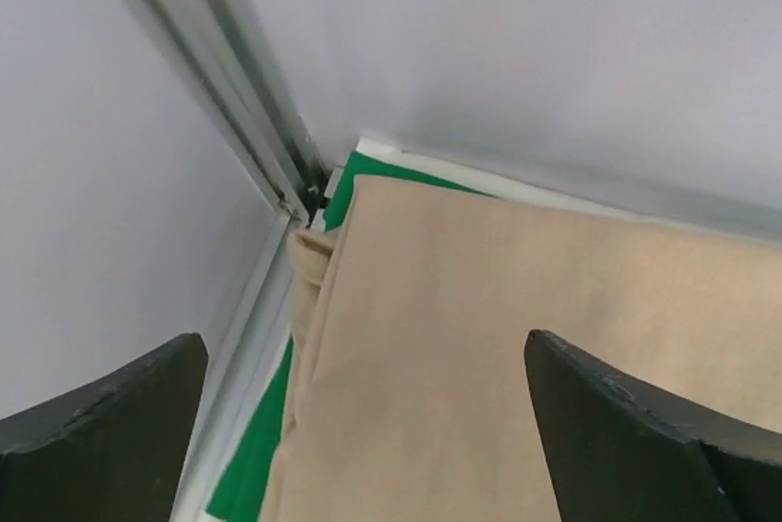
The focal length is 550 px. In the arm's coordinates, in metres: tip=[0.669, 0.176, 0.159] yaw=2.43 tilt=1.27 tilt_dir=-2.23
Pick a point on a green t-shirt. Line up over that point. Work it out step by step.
Green t-shirt: pixel (252, 476)
Where the gripper would land: (403, 396)
Error right in the picture: about -0.068 m
Error up in the picture: about -0.031 m
Picture right, in the arm's axes = (cos(yaw), sin(yaw)) = (cos(2.43), sin(2.43)) = (-0.757, 0.653)
Picture up, in the arm's axes = (-sin(yaw), cos(yaw)) = (-0.653, -0.757)
Move = error right * picture right + error up * picture up = -0.068 * (-0.757, 0.653) + (-0.031) * (-0.653, -0.757) = (0.072, -0.021) m
Goal = tip + move = (0.669, 0.176) + (0.072, -0.021) = (0.741, 0.155) m
Distance to move = sqrt(0.072^2 + (-0.021)^2) = 0.075 m
Already lined up (within 0.02 m)? 0.075 >= 0.02, so no
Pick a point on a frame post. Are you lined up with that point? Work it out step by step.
Frame post: pixel (224, 79)
Where the gripper would land: (403, 396)
Error right in the picture: about -0.074 m
Error up in the picture: about 0.137 m
Picture right, in the arm's axes = (cos(yaw), sin(yaw)) = (cos(2.43), sin(2.43)) = (-0.757, 0.653)
Picture up, in the arm's axes = (-sin(yaw), cos(yaw)) = (-0.653, -0.757)
Move = error right * picture right + error up * picture up = -0.074 * (-0.757, 0.653) + 0.137 * (-0.653, -0.757) = (-0.033, -0.152) m
Goal = tip + move = (0.669, 0.176) + (-0.033, -0.152) = (0.636, 0.024) m
Distance to move = sqrt((-0.033)^2 + (-0.152)^2) = 0.156 m
Lined up (within 0.02 m)? 0.156 >= 0.02, so no
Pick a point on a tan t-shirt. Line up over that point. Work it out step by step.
Tan t-shirt: pixel (506, 433)
Where the gripper would land: (403, 396)
Error right in the picture: about 0.042 m
Error up in the picture: about -0.017 m
Picture right, in the arm's axes = (cos(yaw), sin(yaw)) = (cos(2.43), sin(2.43)) = (-0.757, 0.653)
Picture up, in the arm's axes = (-sin(yaw), cos(yaw)) = (-0.653, -0.757)
Move = error right * picture right + error up * picture up = 0.042 * (-0.757, 0.653) + (-0.017) * (-0.653, -0.757) = (-0.021, 0.040) m
Goal = tip + move = (0.669, 0.176) + (-0.021, 0.040) = (0.648, 0.216) m
Distance to move = sqrt((-0.021)^2 + 0.040^2) = 0.045 m
Already lined up (within 0.02 m)? 0.045 >= 0.02, so no
